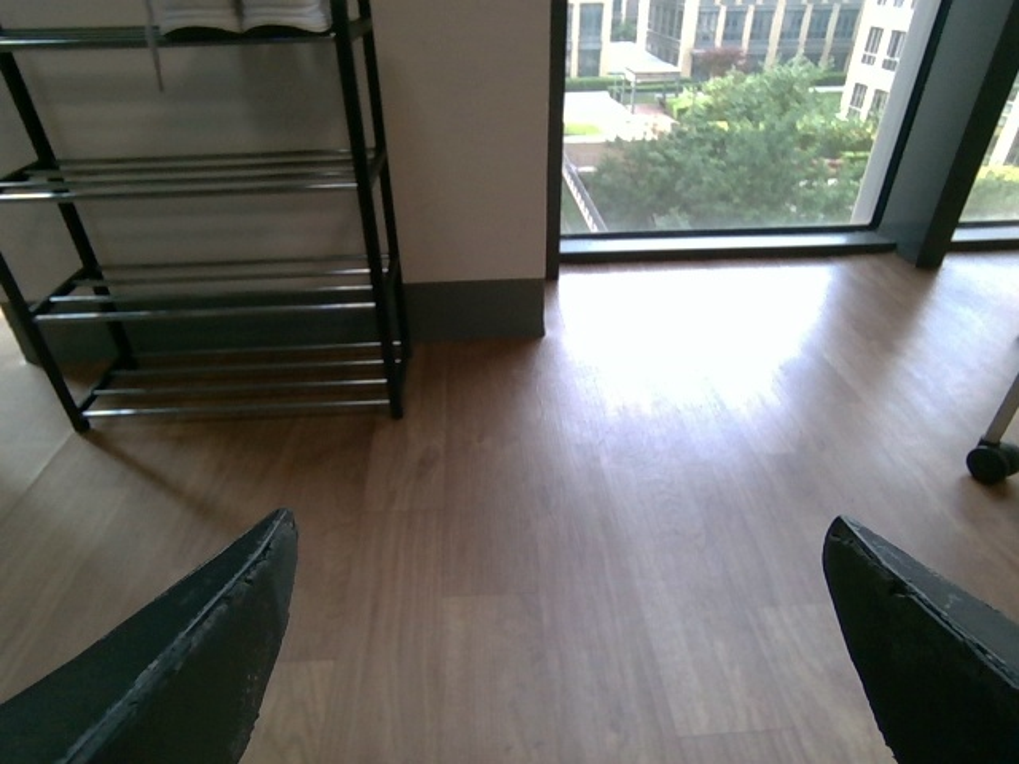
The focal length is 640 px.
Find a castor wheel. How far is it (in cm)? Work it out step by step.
Location: (992, 462)
Edge pixels: (992, 443), (992, 483)
Span in the image = 483 - 443 = 40 px
Real span ≈ 5.5 cm
Distance from the camera = focal length · real span / span in the image = 640 · 5.5 / 40 = 88.0 cm
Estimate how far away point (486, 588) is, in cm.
71.2
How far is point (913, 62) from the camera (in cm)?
132.6
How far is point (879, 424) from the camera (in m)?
0.967
